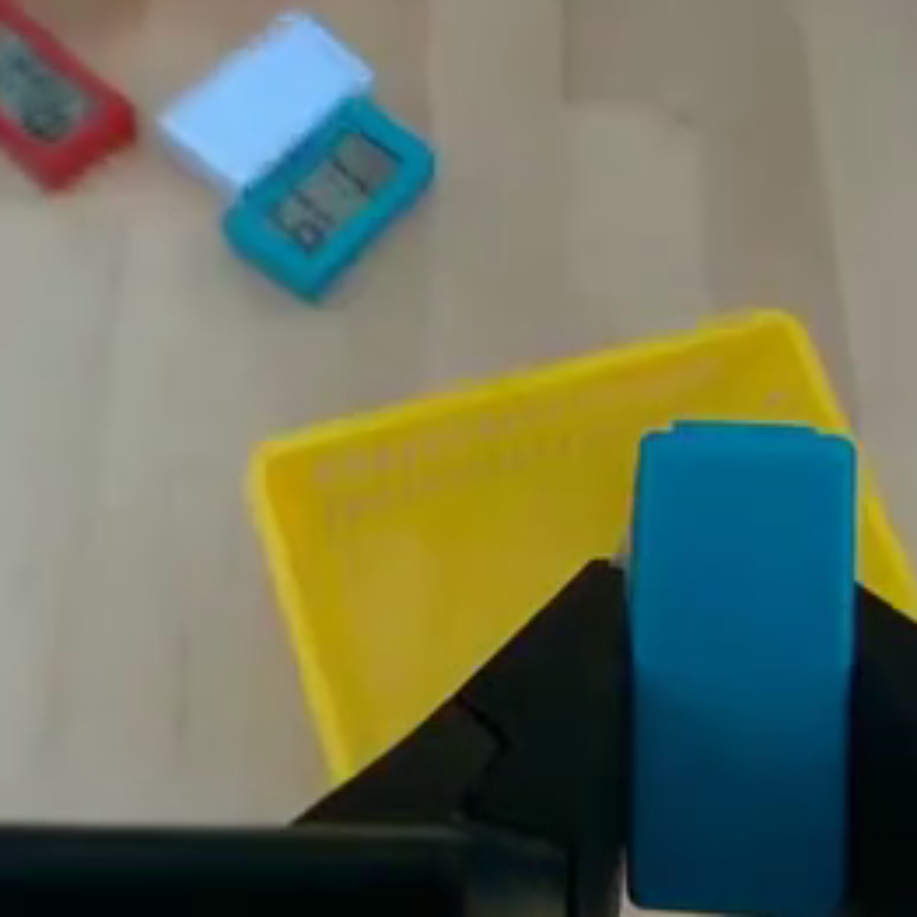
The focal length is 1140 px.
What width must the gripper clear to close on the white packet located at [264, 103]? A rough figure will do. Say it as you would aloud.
Four centimetres

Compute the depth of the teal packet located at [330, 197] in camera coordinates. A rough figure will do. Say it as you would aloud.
Thirty-five centimetres

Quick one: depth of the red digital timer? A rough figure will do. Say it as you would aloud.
Thirty-four centimetres

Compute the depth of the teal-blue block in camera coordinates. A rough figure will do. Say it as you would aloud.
Eight centimetres

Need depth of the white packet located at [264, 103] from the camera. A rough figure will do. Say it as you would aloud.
Thirty-six centimetres

